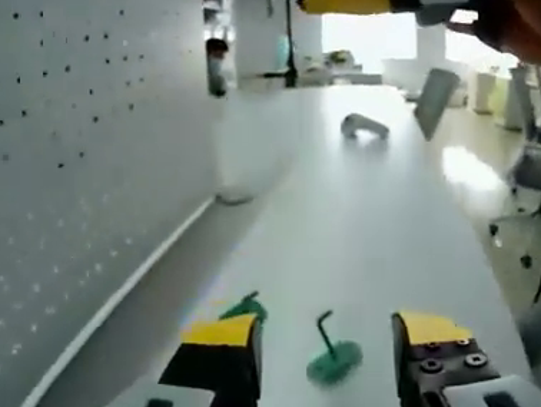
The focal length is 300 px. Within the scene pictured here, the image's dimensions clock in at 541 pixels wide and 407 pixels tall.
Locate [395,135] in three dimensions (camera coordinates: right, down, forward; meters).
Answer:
(0.313, -0.170, 0.707)

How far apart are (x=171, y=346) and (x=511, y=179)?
153.6 cm

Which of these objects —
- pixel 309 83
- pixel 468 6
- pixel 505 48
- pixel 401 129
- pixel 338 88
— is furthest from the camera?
pixel 309 83

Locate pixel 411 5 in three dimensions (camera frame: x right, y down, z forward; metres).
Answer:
(0.077, -0.114, 0.134)

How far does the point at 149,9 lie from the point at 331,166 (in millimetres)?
411

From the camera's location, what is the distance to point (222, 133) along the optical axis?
88.2cm

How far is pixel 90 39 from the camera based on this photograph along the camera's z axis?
0.218 metres

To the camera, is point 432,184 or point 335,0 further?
point 432,184

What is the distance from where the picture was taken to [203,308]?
276 mm

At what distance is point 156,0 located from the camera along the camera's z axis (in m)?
0.286

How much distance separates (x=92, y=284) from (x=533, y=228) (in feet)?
6.663

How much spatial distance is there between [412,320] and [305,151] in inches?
22.85

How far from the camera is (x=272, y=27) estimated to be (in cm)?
437.3

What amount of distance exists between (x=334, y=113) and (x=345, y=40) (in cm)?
449.1

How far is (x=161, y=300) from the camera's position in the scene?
11.35 inches

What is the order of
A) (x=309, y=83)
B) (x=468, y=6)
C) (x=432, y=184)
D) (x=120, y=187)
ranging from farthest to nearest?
(x=309, y=83) → (x=432, y=184) → (x=120, y=187) → (x=468, y=6)

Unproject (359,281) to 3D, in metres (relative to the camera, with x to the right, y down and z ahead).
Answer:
(0.085, 0.078, 0.284)

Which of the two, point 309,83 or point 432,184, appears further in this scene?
point 309,83

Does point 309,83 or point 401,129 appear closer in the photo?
point 401,129

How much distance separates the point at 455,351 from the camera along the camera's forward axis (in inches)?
2.88

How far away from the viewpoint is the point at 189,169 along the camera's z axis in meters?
0.414

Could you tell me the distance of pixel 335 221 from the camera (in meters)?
0.389

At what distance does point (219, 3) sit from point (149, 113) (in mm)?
4713
